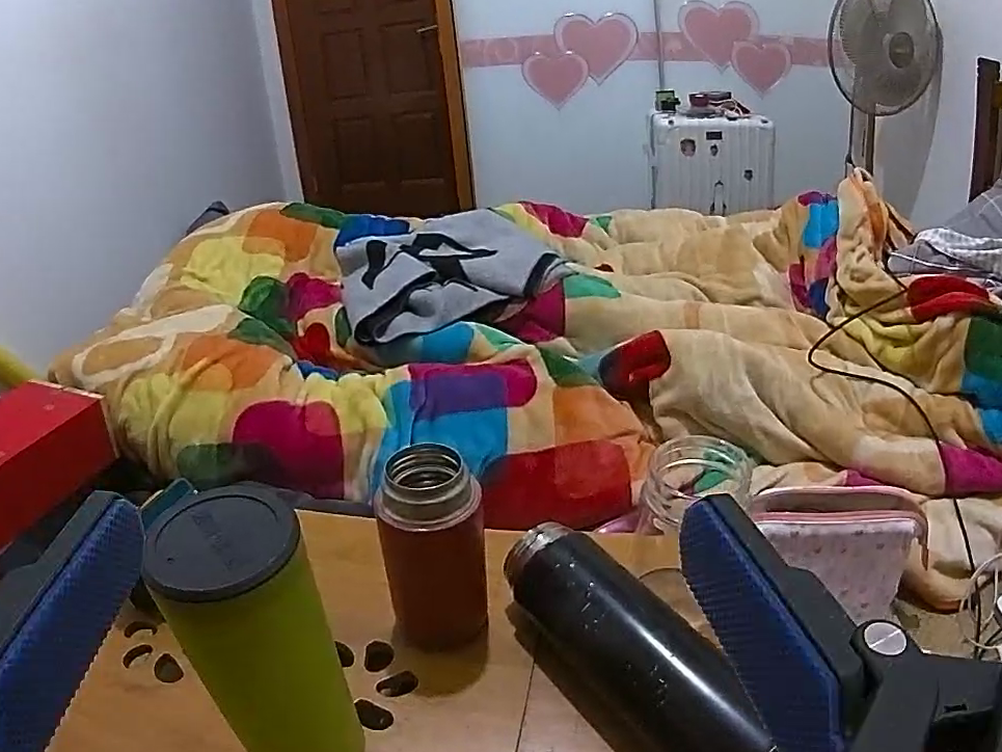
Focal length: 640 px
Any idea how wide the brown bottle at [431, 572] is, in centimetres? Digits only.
5.9
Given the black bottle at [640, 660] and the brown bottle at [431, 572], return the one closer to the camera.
black bottle
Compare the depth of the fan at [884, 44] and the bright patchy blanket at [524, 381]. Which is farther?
fan
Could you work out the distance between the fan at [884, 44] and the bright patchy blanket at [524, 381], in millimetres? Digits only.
1531
